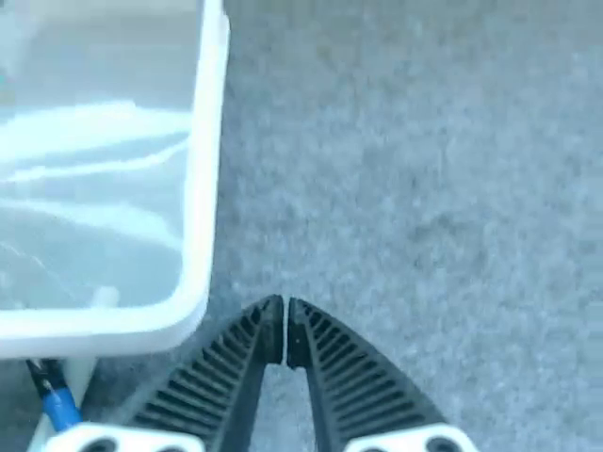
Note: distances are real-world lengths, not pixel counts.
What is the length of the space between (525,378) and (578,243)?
74 millimetres

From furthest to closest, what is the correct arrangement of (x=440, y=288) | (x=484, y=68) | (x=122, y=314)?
(x=484, y=68) > (x=440, y=288) > (x=122, y=314)

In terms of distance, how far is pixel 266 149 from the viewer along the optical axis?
23.2 cm

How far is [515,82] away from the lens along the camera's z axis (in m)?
0.249

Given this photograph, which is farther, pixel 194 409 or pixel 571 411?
pixel 571 411

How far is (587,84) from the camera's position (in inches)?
9.88

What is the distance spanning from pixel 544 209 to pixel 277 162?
0.462 ft

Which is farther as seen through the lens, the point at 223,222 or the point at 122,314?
the point at 223,222

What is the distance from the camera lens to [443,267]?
0.207 meters

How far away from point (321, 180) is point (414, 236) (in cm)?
5.6

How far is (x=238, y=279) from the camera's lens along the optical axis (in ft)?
0.672

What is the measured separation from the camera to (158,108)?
242 mm

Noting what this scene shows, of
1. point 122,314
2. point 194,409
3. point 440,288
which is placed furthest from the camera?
point 440,288

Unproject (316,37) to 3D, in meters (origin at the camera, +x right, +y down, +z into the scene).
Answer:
(0.001, -0.116, 0.262)

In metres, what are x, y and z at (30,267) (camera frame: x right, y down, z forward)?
(-0.137, 0.020, 0.206)

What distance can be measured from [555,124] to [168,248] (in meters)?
0.220

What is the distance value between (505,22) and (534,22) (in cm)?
1.9

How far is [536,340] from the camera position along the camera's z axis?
0.636 ft

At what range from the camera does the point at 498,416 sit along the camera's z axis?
0.596 feet

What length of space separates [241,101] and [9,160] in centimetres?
12.8

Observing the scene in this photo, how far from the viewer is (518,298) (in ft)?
0.661

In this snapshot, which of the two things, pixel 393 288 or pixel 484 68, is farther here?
pixel 484 68

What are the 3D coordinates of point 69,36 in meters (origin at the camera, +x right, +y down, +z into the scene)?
(-0.151, -0.117, 0.262)
